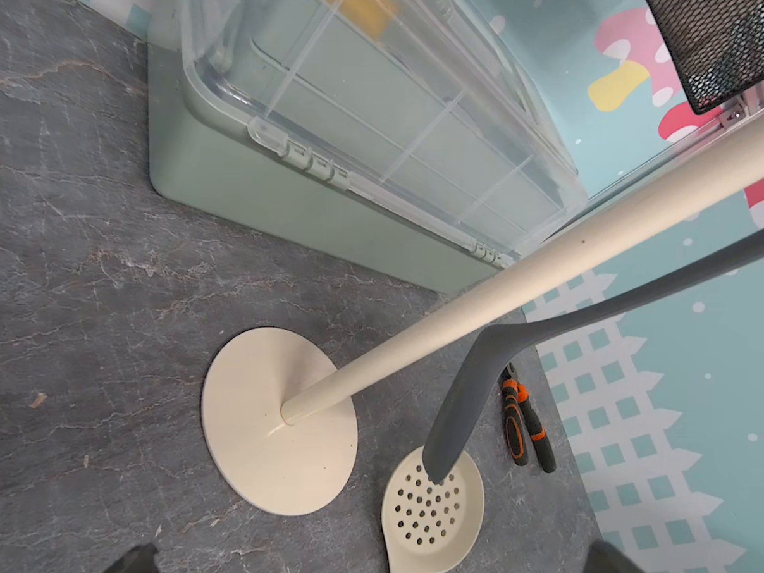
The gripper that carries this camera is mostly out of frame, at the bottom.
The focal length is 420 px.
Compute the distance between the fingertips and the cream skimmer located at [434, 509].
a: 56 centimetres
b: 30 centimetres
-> b
